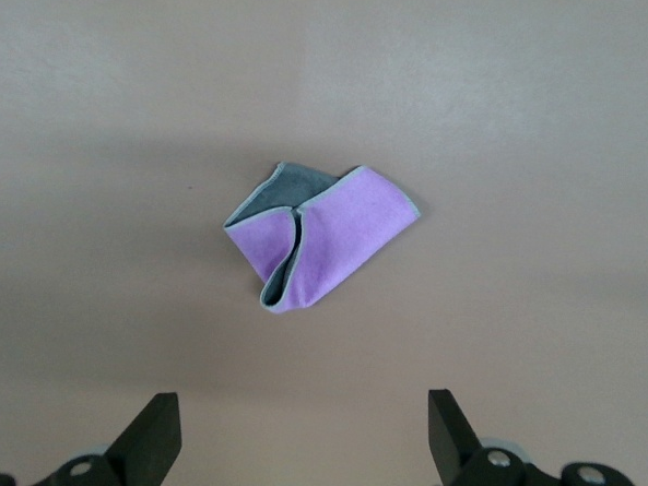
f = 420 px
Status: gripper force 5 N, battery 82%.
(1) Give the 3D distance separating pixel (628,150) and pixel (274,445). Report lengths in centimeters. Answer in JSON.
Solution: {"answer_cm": 52.7}
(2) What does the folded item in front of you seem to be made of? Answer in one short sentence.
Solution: It seems to be made of soft fabric.
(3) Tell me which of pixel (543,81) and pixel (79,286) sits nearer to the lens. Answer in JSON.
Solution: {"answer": "pixel (543,81)"}
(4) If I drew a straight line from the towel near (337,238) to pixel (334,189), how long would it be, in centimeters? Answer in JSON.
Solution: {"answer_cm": 5.3}
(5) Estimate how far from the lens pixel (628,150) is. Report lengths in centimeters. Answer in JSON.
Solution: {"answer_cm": 41.3}
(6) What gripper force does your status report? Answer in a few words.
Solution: 5 N
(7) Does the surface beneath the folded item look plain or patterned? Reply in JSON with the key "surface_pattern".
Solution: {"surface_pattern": "plain"}
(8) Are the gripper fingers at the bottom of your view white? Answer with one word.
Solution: No
